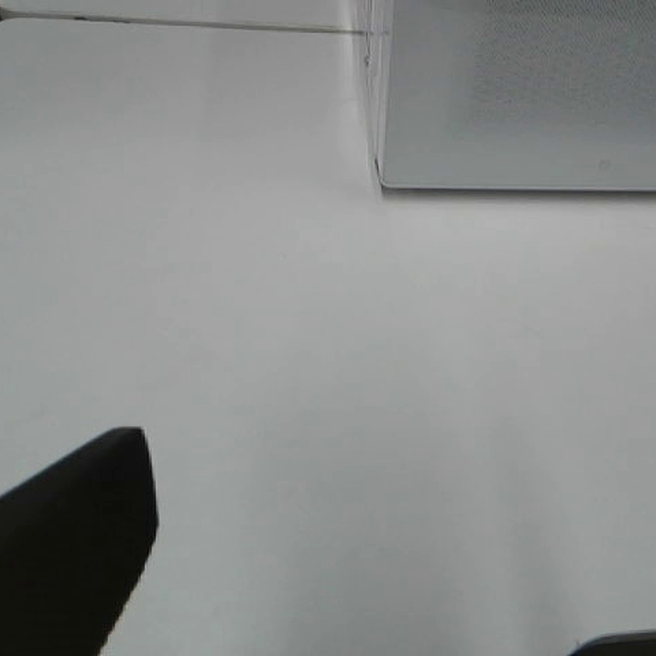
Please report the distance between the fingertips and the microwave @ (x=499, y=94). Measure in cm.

36.0

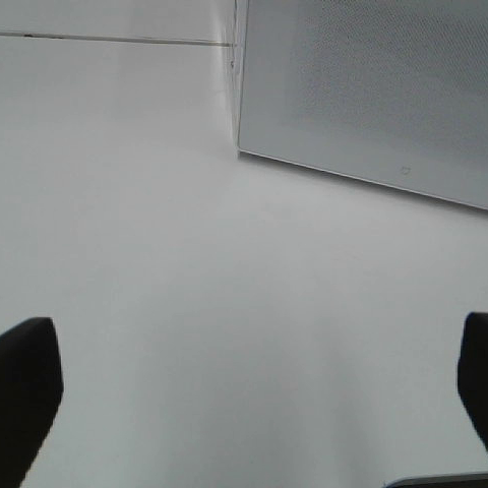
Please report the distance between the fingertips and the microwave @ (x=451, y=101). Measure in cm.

37.1

